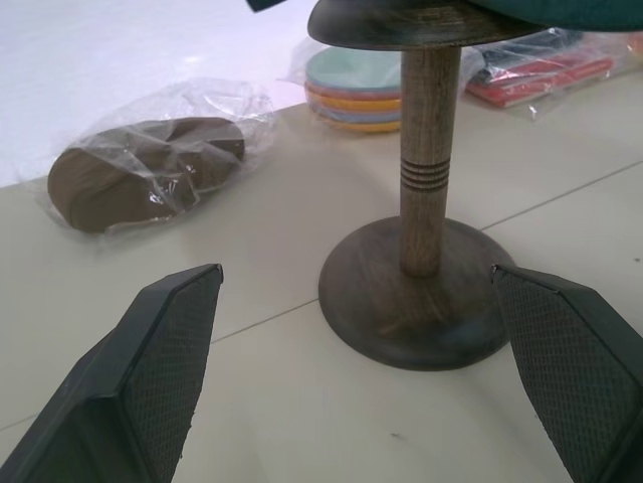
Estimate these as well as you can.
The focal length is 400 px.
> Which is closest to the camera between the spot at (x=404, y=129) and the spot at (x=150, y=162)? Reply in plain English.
In the comparison between the spot at (x=404, y=129) and the spot at (x=150, y=162), the closer to the camera is the spot at (x=404, y=129).
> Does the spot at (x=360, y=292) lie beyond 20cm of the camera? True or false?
True
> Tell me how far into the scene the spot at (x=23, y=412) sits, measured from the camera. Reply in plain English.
Measured from the camera, the spot at (x=23, y=412) is 25.6cm away.
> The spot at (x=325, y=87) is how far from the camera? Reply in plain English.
The distance between the lens and the spot at (x=325, y=87) is 48.0cm.
